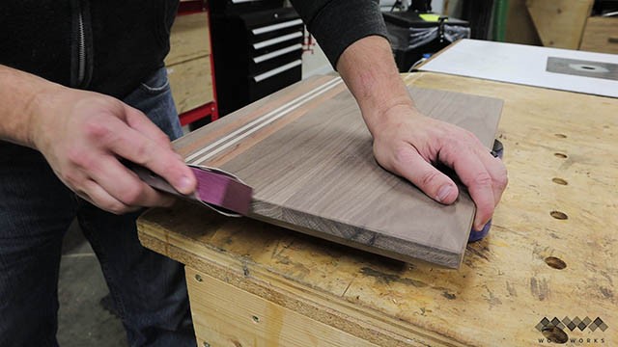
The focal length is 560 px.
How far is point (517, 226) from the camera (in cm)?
55.4
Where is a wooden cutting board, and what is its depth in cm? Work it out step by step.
Position in the image: (342, 171)
Edges: (180, 139), (472, 202)
Apparent size = sqrt((472 - 180)^2 + (202 - 139)^2) = 299 px
Physical size ≈ 29.0 cm
Distance = focal length * physical size / apparent size = 560 * 29.0 / 299 = 54.3 cm
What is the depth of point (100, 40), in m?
0.665
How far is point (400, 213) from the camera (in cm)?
47.4
